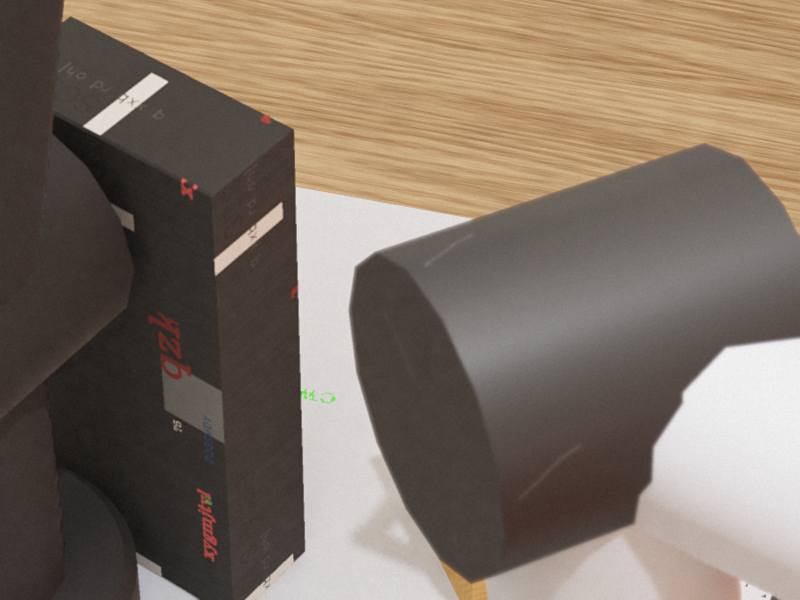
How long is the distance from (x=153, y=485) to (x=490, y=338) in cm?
43.0

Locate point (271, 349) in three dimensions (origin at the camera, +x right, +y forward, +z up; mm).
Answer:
(-40, 916, -15)

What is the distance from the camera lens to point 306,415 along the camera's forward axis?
1046mm

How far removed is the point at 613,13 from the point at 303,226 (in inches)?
63.90

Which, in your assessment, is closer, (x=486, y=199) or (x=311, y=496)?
(x=311, y=496)

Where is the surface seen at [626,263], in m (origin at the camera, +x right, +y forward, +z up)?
(0.043, 0.556, 0.007)

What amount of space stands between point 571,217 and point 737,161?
0.037 metres

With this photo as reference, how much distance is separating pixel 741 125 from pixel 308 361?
157.4 cm

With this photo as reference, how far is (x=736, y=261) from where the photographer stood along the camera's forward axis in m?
0.560

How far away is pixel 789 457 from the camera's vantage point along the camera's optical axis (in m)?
0.550

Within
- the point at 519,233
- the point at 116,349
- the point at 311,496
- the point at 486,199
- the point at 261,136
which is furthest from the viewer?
the point at 486,199

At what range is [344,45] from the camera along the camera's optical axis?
8.765 ft

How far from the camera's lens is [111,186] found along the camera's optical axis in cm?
87.5

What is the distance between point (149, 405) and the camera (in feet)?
3.060

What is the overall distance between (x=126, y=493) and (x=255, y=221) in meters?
0.141

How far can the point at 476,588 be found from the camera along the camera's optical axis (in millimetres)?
966

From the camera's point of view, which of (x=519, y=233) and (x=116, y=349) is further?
(x=116, y=349)

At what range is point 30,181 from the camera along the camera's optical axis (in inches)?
31.64

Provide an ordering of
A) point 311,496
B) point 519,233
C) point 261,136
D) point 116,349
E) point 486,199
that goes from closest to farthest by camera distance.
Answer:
point 519,233, point 261,136, point 116,349, point 311,496, point 486,199

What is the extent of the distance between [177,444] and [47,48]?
7.99 inches

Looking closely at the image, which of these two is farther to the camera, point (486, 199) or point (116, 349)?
point (486, 199)

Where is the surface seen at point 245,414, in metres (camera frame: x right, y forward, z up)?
(-0.048, 0.921, -0.036)

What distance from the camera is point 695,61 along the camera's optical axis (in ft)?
8.718
